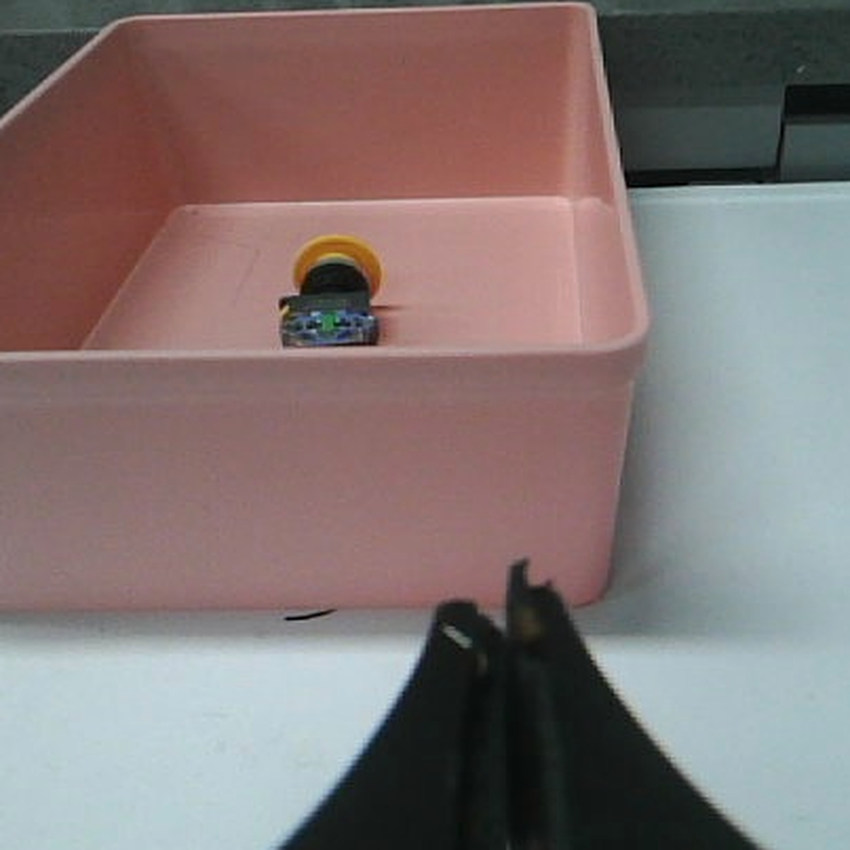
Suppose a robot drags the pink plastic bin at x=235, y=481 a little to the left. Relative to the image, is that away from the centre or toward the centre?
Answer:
Away from the centre
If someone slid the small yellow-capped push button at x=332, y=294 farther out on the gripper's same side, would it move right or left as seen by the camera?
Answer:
Left
